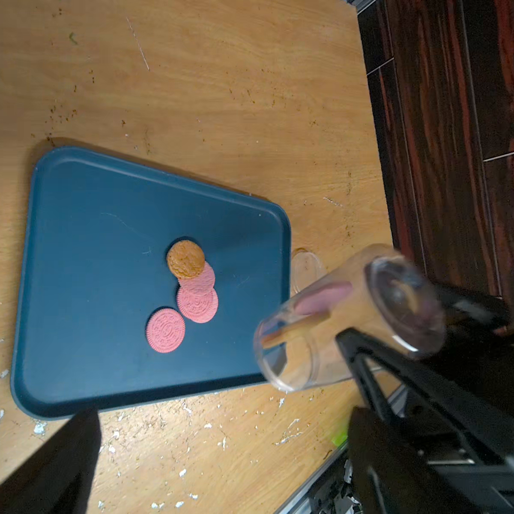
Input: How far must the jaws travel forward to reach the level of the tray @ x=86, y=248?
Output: 18.1 cm along the approach axis.
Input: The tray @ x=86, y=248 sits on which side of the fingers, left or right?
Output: Left!
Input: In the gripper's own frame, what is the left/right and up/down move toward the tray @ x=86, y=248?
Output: You'd move 12.3 cm left and 2.4 cm down.
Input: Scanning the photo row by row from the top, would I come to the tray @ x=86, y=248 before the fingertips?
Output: Yes.
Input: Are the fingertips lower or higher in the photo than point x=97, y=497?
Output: In the photo, the fingertips appear higher than point x=97, y=497.
